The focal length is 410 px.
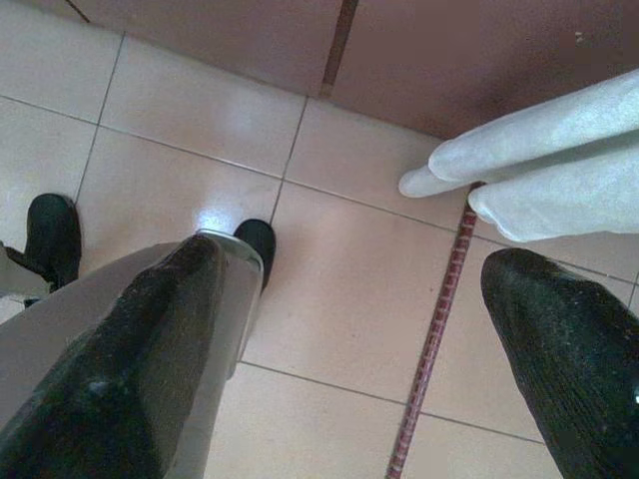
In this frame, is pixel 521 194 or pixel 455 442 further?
pixel 455 442

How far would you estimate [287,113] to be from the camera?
62.1 cm

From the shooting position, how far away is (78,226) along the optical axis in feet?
2.012

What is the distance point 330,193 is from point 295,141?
99 mm

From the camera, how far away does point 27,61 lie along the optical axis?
1.953 feet

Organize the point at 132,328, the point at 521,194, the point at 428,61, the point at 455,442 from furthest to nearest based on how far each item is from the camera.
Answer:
the point at 455,442 > the point at 428,61 > the point at 521,194 > the point at 132,328

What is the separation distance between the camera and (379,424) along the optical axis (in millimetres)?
659

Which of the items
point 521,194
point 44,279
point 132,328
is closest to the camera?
point 132,328

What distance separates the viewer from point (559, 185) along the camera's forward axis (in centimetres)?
24.7

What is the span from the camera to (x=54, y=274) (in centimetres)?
59.8

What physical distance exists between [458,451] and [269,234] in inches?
18.98

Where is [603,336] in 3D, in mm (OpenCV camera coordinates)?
(45, 16, 62)

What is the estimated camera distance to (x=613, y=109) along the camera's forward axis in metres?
0.199

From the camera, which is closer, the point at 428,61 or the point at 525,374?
the point at 525,374

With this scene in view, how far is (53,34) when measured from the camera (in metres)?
0.589

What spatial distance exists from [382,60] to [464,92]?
93 millimetres

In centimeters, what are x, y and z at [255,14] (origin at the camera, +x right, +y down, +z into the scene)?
(-6.2, -21.4, 39.3)

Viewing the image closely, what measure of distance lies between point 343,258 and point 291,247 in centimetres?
8.7

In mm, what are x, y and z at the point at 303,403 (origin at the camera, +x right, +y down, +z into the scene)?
(-25, 279, 655)

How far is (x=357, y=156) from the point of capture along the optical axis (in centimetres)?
63.6

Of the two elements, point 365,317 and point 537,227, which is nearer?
point 537,227

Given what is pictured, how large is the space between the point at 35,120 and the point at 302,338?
52.5 cm

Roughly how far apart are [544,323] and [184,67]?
64.4cm
